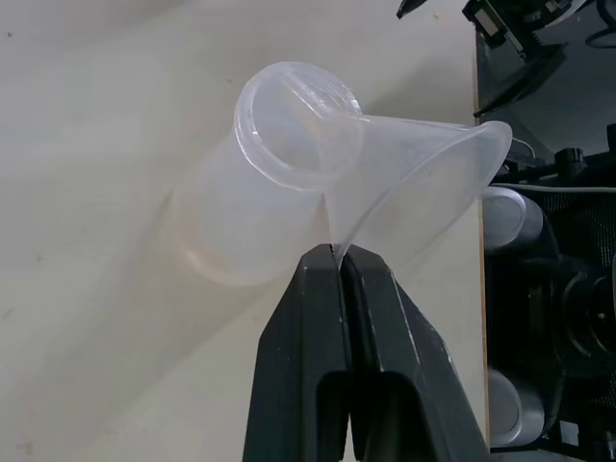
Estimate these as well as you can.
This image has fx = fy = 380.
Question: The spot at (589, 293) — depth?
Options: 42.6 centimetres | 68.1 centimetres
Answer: 42.6 centimetres

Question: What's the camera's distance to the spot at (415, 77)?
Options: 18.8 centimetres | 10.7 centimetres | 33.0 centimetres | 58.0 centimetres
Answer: 33.0 centimetres

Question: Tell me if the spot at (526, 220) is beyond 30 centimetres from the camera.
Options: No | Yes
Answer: Yes

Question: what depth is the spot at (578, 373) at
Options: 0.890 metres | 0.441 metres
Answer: 0.441 metres

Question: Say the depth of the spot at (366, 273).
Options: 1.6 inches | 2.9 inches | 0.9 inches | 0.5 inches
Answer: 2.9 inches

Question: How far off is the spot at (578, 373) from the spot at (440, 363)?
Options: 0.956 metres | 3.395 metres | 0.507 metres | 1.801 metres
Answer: 0.507 metres

